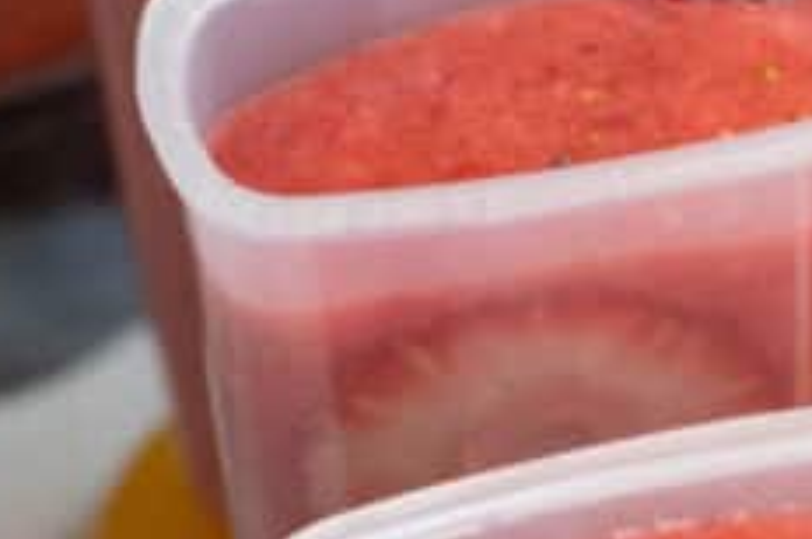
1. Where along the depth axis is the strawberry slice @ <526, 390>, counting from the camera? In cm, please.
64.8 cm or so.
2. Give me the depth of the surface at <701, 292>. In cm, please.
Its depth is about 64.4 cm.
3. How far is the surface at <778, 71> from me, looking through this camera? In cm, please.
It's 64.9 cm away.
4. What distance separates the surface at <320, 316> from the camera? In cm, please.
Roughly 64.2 cm.
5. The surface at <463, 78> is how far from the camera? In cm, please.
65.0 cm, roughly.
